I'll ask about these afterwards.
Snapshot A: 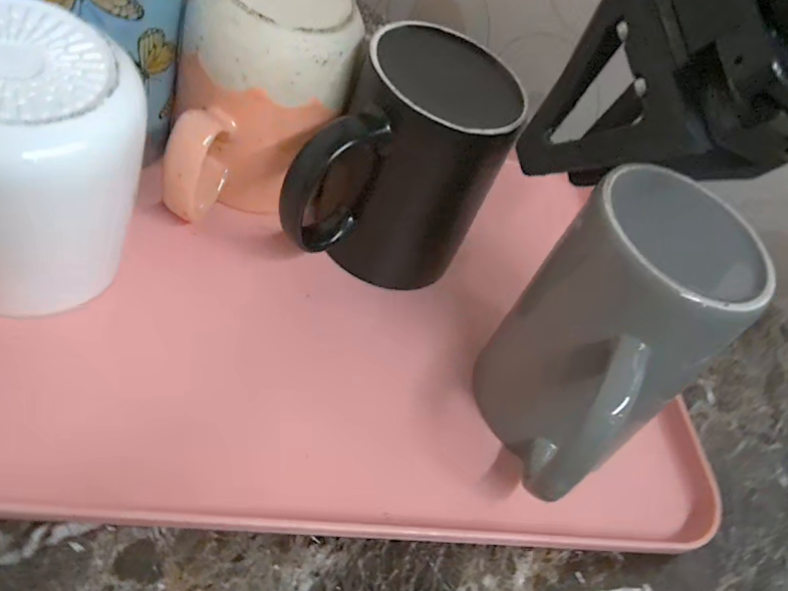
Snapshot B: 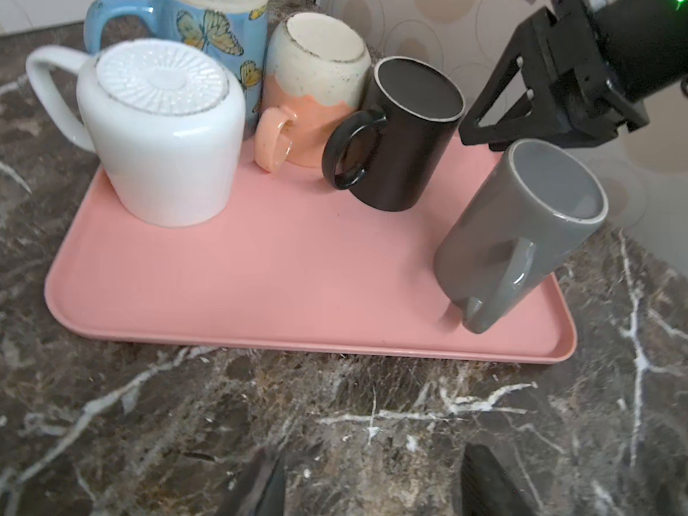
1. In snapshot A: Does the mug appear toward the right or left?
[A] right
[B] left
A
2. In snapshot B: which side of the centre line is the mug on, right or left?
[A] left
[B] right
B
